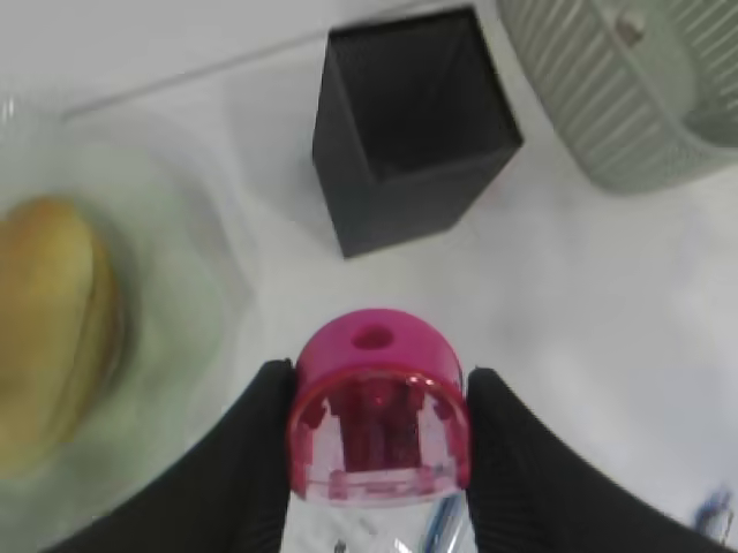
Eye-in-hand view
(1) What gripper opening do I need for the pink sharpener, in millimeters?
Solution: 31
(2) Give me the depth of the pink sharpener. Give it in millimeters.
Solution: 106
